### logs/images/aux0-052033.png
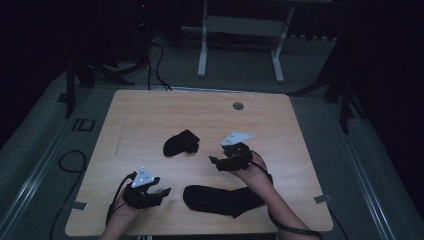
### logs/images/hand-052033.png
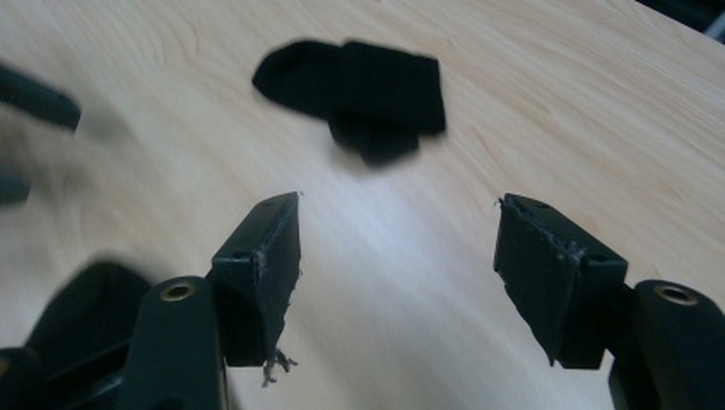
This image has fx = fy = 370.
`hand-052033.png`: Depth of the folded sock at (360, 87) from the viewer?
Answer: 9.3 inches.
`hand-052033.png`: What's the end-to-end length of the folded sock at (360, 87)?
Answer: 5.5 inches.
